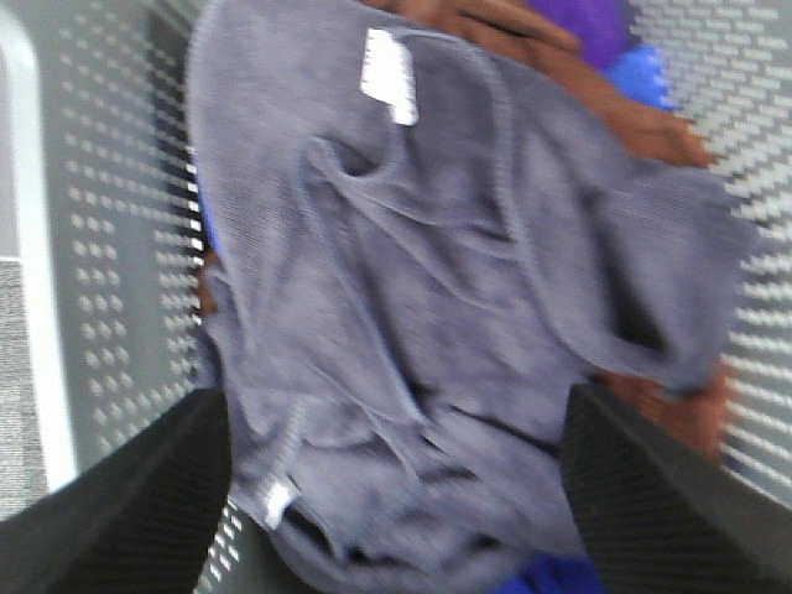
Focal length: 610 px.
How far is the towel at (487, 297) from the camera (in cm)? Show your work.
Physical size ≈ 22.9 cm
Edge pixels: (214, 297), (734, 297)
Size in the image = 734 - 214 = 520 px
Distance = focal length × physical size / size in the image = 610 × 22.9 / 520 = 26.9 cm
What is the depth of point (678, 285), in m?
0.218
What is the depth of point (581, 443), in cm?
11.1
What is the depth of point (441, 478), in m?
0.280
